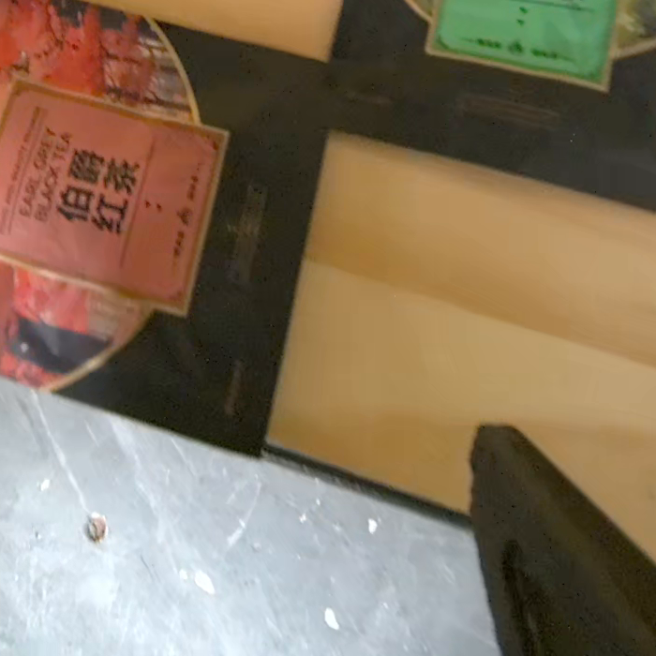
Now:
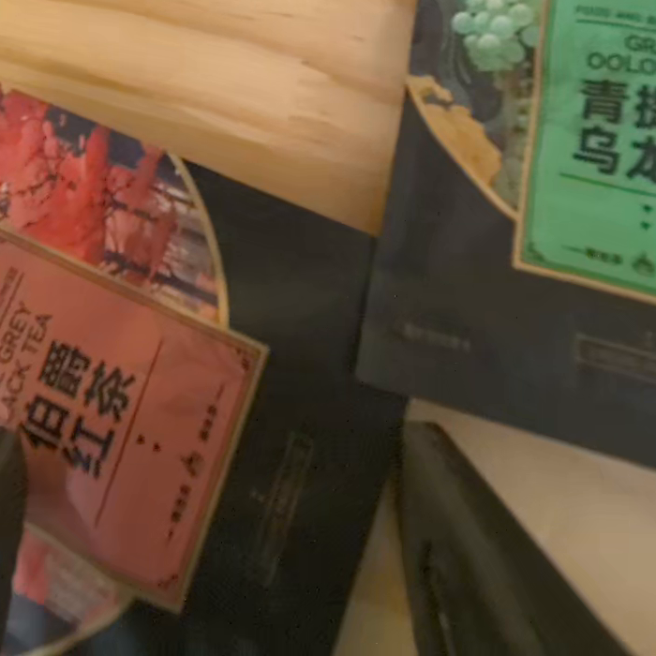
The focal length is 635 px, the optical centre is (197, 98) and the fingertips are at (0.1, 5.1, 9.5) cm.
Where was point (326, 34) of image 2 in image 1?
out of view
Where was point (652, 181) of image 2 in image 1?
out of view
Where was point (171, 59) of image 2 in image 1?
out of view
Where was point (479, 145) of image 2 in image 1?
out of view
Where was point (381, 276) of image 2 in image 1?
[336, 62]
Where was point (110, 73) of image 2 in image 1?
out of view
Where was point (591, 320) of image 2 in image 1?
[475, 84]
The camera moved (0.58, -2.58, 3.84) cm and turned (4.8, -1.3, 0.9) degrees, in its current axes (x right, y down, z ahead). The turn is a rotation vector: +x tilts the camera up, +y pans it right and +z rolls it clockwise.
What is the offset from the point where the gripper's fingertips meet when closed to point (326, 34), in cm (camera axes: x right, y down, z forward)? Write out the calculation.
In image 1: out of view, so can't triangulate
Depth by eye ≈ 10.9 cm
Right of the camera = (x - centre x) × depth / focal length = (326 - 197) × 10.9 / 635 = 2.2 cm
Down from the camera = (y - centre y) × depth / focal length = (34 - 98) × 10.9 / 635 = -1.1 cm
Offset = (right, down, depth) - fingertips = (2.2, -1.1, 10.9) - (0.1, 5.1, 9.5) = (2.1, -6.2, 1.4) cm
Would closing now pinch that exact spot? no
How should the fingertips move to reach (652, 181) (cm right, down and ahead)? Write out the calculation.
In image 1: out of view, so can't triangulate
Depth by eye ≈ 9.2 cm
Right of the camera = (x - centre x) × depth / focal length = (652 - 197) × 9.2 / 635 = 6.6 cm
Down from the camera = (y - centre y) × depth / focal length = (181 - 98) × 9.2 / 635 = 1.2 cm
Offset = (right, down, depth) - fingertips = (6.6, 1.2, 9.2) - (0.1, 5.1, 9.5) = (6.5, -3.9, -0.3) cm
Would closing now pinch that exact spot? no
